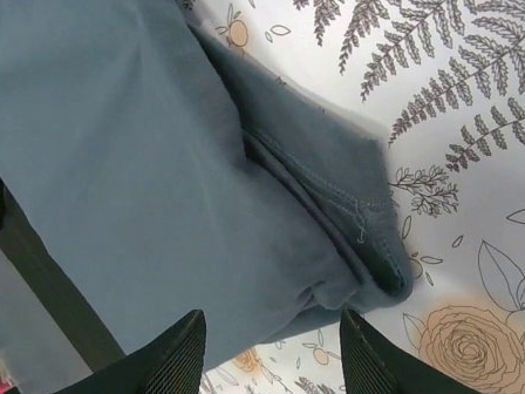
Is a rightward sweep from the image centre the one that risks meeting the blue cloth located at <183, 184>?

no

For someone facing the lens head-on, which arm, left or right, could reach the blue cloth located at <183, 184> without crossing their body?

right

